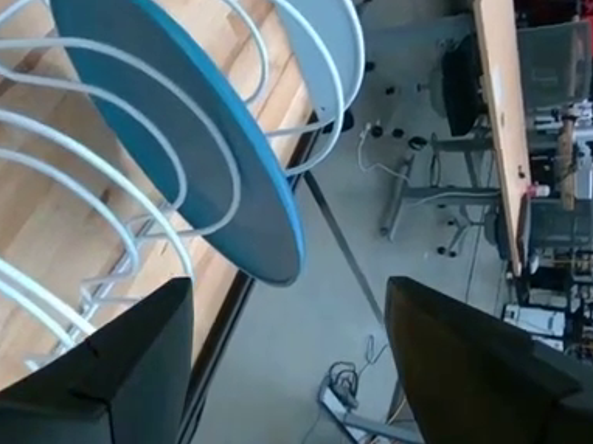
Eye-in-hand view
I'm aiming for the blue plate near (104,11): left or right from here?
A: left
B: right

A

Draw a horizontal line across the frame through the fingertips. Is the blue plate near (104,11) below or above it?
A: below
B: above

B

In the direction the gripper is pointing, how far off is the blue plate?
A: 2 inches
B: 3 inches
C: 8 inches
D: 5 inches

C

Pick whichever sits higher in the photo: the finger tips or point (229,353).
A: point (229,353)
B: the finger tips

B

